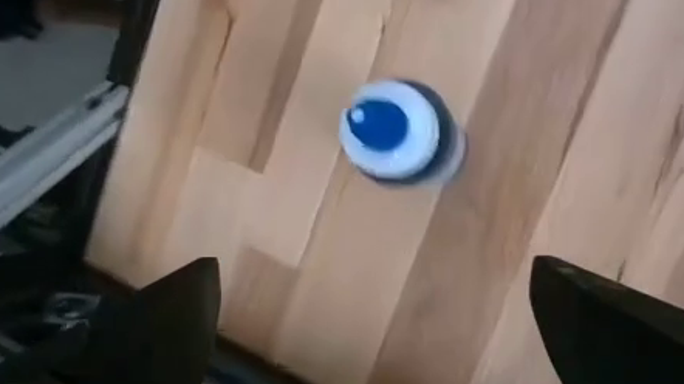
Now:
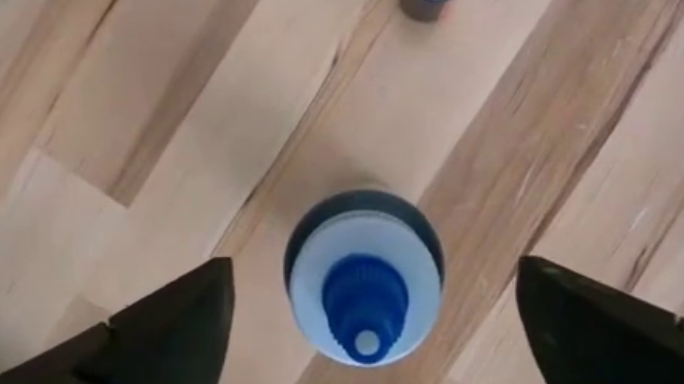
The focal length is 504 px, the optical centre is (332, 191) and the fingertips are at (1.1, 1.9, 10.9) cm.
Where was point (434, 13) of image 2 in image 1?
out of view
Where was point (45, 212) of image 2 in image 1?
[210, 191]
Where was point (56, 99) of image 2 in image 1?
[205, 111]
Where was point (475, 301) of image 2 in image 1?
[536, 188]
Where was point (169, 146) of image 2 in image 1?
[282, 121]
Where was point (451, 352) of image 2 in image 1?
[526, 230]
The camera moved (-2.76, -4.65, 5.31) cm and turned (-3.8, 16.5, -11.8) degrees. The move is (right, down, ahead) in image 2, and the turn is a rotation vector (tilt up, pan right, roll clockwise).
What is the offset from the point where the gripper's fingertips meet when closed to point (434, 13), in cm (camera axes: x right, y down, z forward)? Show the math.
Same point in image 1: out of view, so can't triangulate
Depth by eye ≈ 17.0 cm
Right of the camera = (x − centre x) × depth / focal length = (434 − 332) × 17.0 / 504 = 3.4 cm
Down from the camera = (y − centre y) × depth / focal length = (13 − 191) × 17.0 / 504 = -6.0 cm
Offset = (right, down, depth) − fingertips = (3.4, -6.0, 17.0) − (1.1, 1.9, 10.9) = (2.3, -7.9, 6.1) cm
Between the fingers? no
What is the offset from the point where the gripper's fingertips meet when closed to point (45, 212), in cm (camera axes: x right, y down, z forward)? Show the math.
Same point in image 1: (210, 191)
Lens distortion: small
Without the rotation = (210, 191) rotated by (3.8, -16.5, 11.8) degrees = (47, 111)
Shift in y = 111 − 212 = -101 px
Pixels from centre = 111 − 191 = -80 px
Depth = (focal length × move down − pixels from centre × move ahead) / shift = (504 × (-4.65) − (-80) × 5.31) / (-101) = (-2343.6 − (-424.8)) / (-101) = -1918.8 / (-101) = 19.0 cm
Right of the camera = (x − centre x) × depth / focal length = (45 − 332) × 19.0 / 504 = -10.8 cm
Down from the camera = (y − centre y) × depth / focal length = (212 − 191) × 19.0 / 504 = 0.8 cm
Offset = (right, down, depth) − fingertips = (-10.8, 0.8, 19.0) − (1.1, 1.9, 10.9) = (-11.9, -1.1, 8.1) cm
Between the fingers? no
